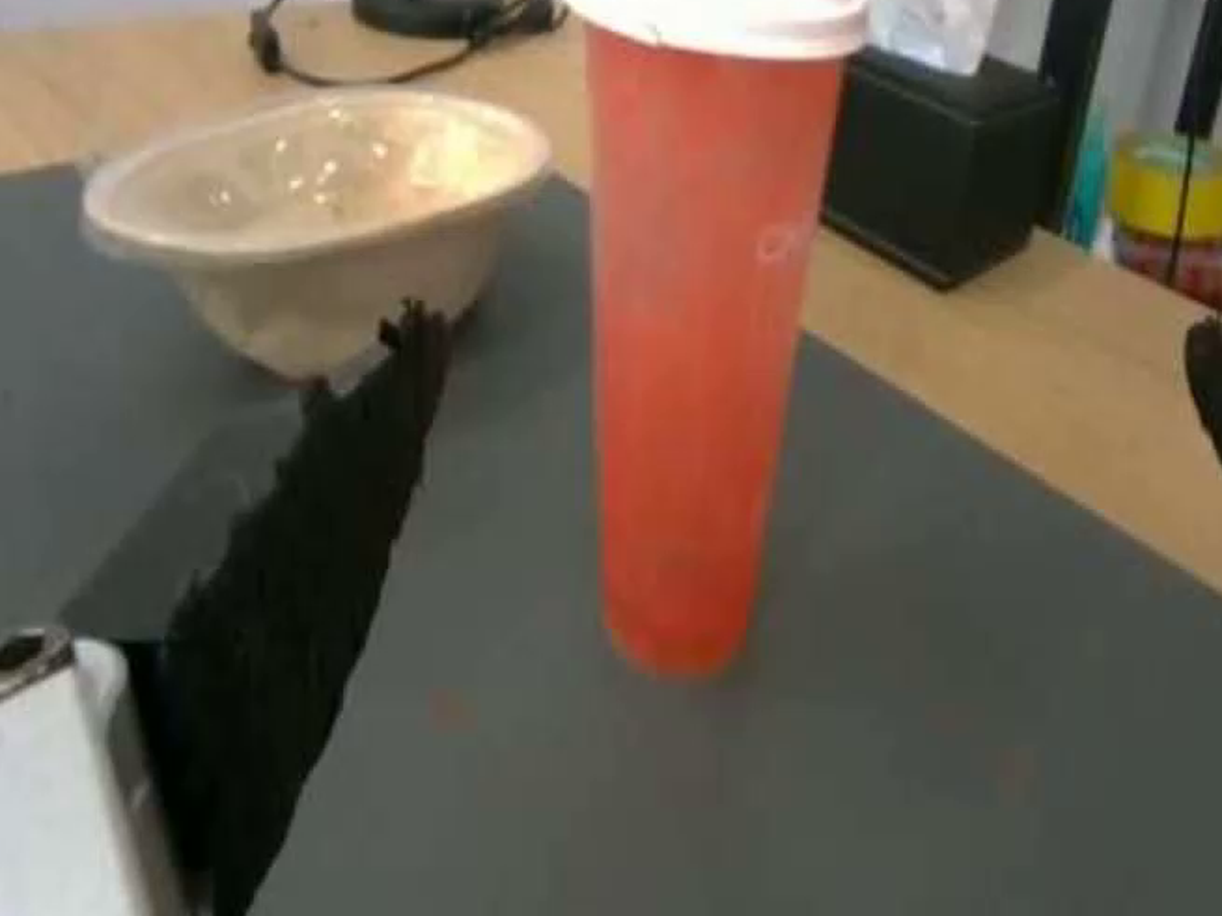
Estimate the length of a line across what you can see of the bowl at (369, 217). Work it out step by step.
Real size ~ 17.3 cm
Edge pixels: (174, 275), (548, 166)
Size in pixels = sqrt((548 - 174)**2 + (275 - 166)**2) = 390 px
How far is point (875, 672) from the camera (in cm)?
36.5
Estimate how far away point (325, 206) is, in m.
0.488
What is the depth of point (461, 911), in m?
0.277
